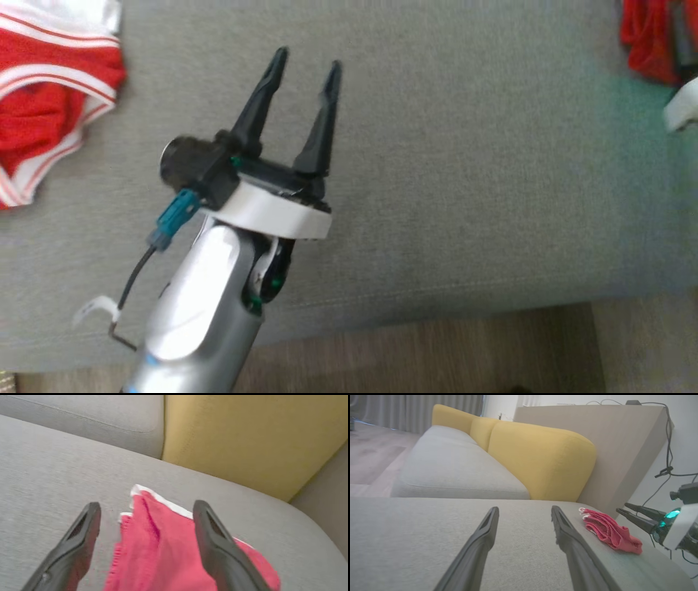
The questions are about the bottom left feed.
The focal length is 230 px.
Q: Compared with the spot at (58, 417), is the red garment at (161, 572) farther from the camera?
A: No.
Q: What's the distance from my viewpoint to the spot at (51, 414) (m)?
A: 0.447 metres.
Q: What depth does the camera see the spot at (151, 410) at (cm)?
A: 59.5 centimetres.
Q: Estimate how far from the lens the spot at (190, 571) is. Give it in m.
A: 0.179 metres.
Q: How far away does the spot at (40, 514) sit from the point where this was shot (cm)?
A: 21.2 centimetres.
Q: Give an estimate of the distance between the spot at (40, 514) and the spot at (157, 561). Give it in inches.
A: 5.2 inches.
